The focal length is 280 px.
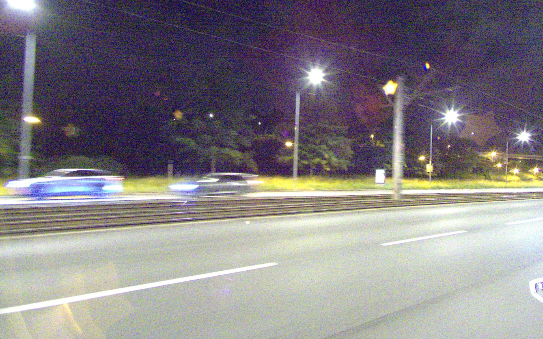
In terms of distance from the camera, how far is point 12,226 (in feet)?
22.7

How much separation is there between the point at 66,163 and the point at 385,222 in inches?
1321

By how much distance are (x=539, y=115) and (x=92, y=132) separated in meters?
51.3

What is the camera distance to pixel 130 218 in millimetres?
7159

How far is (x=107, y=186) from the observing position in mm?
15742

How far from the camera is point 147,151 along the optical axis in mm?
41053

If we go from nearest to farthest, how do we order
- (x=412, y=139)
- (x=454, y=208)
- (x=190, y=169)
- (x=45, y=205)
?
(x=45, y=205) < (x=454, y=208) < (x=190, y=169) < (x=412, y=139)

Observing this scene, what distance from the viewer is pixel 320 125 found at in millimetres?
41540

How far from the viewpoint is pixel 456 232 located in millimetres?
6840

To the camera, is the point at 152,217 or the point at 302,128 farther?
the point at 302,128

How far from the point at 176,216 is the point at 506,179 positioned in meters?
88.9

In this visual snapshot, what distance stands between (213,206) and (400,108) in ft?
41.9

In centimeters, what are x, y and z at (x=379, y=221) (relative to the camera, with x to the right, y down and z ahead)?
(298, 136, 787)

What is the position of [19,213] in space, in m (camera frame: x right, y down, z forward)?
(-7.17, 1.14, 7.86)

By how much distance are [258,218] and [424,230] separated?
14.2 feet

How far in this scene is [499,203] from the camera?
13.7 metres

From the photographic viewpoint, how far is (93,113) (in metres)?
62.2

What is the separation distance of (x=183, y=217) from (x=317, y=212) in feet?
13.7

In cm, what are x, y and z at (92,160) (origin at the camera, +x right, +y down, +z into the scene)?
(-2100, -118, 3231)

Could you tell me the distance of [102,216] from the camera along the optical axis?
811 centimetres

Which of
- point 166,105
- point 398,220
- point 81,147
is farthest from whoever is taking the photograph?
point 166,105

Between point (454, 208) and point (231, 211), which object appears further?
point (454, 208)

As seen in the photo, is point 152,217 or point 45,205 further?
point 45,205
